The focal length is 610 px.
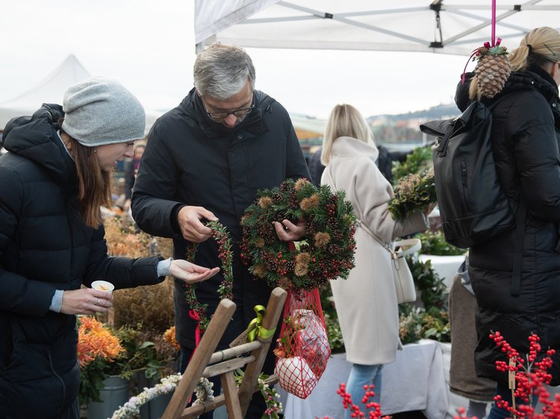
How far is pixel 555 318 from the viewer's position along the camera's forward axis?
2.40 metres

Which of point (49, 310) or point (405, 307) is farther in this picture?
point (405, 307)

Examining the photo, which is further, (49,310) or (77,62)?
(77,62)

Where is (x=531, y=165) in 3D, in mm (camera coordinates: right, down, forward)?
(956, -168, 2312)

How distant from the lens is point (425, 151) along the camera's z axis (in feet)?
22.9

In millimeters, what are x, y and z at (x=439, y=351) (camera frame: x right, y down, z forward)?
(999, 893, 3818)

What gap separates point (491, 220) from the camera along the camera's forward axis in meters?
2.37

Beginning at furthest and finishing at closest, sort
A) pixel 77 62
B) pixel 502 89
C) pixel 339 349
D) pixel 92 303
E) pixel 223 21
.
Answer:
1. pixel 77 62
2. pixel 339 349
3. pixel 223 21
4. pixel 502 89
5. pixel 92 303

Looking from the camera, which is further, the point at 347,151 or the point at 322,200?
the point at 347,151

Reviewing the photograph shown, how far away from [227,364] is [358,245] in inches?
65.9

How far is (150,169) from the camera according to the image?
91.5 inches

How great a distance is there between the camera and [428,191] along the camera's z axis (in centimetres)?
303

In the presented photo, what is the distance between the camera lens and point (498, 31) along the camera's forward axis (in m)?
4.59

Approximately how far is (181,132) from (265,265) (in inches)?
25.2

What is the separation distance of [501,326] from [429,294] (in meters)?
2.35

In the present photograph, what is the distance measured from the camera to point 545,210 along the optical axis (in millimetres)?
2307

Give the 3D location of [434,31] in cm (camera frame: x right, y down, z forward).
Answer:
(117, -134, 458)

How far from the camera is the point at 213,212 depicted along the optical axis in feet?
7.58

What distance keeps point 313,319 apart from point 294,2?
258cm

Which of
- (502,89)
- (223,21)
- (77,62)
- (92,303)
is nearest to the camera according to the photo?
(92,303)

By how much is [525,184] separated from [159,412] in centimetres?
244

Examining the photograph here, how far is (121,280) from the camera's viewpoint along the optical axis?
2.11 m

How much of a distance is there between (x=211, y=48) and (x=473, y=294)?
208 cm
